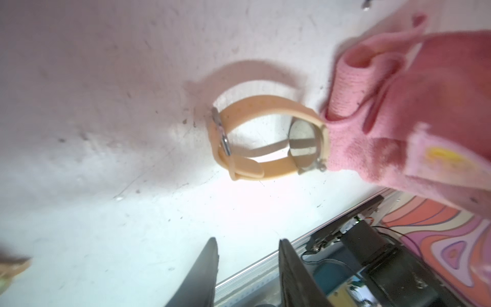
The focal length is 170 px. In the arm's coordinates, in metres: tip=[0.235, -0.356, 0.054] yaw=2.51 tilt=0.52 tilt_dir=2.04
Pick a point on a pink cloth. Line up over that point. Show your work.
Pink cloth: at (408, 119)
Spot straight below the gripper: (220, 191)
Offset right in the image ≈ 0.107 m
Offset up in the image ≈ 0.049 m
Image right, in the arm's axes = (cos(yaw), sin(yaw)) = (cos(2.51), sin(2.51)) = (-0.807, 0.590)
Image up, in the arm's axes = (-sin(yaw), cos(yaw)) = (-0.590, -0.807)
Move = offset right * image right + offset up * image up = 0.107 * (-0.807, 0.590) + 0.049 * (-0.590, -0.807) = (-0.115, 0.024) m
New position = tip + move = (0.235, -0.356) + (-0.115, 0.024) = (0.120, -0.332) m
Length of the move = sqrt((-0.115)^2 + 0.024^2) = 0.117 m
Lined up before moving (within 0.02 m)? 0.117 >= 0.02, so no
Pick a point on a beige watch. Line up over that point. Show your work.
Beige watch: at (307, 156)
Spot straight below the gripper: (220, 191)
Offset right in the image ≈ 0.051 m
Offset up in the image ≈ 0.030 m
Image right, in the arm's axes = (cos(yaw), sin(yaw)) = (cos(2.51), sin(2.51)) = (-0.807, 0.590)
Image up, in the arm's axes = (-sin(yaw), cos(yaw)) = (-0.590, -0.807)
Move = offset right * image right + offset up * image up = 0.051 * (-0.807, 0.590) + 0.030 * (-0.590, -0.807) = (-0.059, 0.006) m
New position = tip + move = (0.235, -0.356) + (-0.059, 0.006) = (0.176, -0.350) m
Length of the move = sqrt((-0.059)^2 + 0.006^2) = 0.059 m
Lined up before moving (within 0.02 m)? 0.059 >= 0.02, so no
